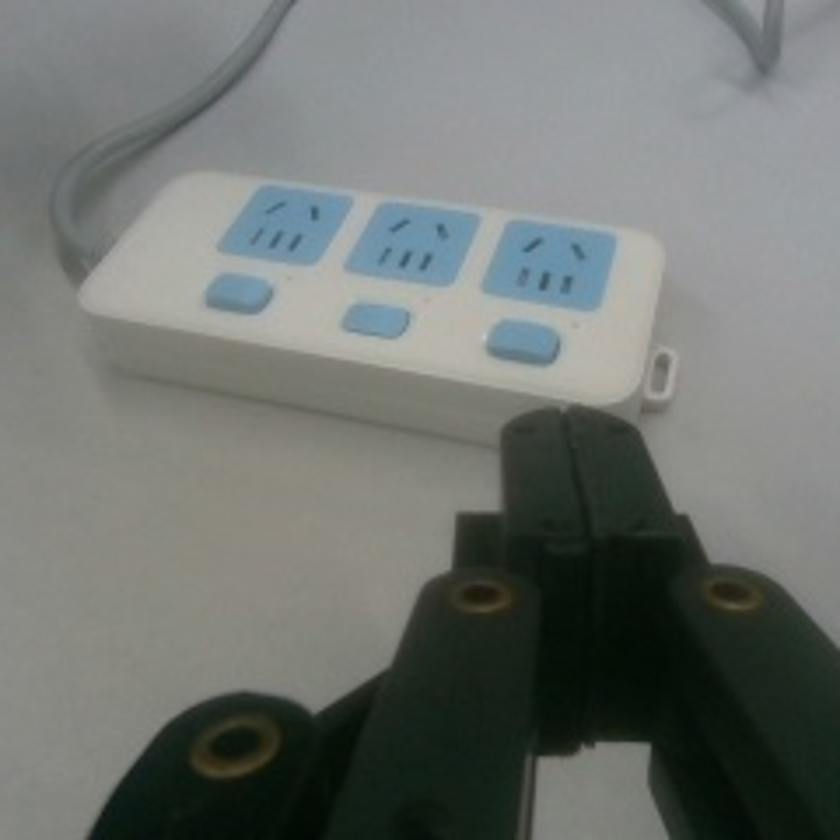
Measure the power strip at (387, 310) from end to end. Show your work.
Physical size: about 17.5 cm
Edge pixels: (99, 267), (674, 354)
Size in pixels = sqrt((674 - 99)^2 + (354 - 267)^2) = 582 px
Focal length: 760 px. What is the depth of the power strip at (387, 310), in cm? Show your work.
Distance from the camera = focal length * physical size / size in pixels = 760 * 17.5 / 582 = 22.9 cm
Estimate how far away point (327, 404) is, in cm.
22.1
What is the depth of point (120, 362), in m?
0.233
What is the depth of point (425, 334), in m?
0.206
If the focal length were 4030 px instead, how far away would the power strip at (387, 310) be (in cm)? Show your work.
Distance from the camera = focal length * physical size / size in pixels = 4030 * 17.5 / 582 = 121.2 cm
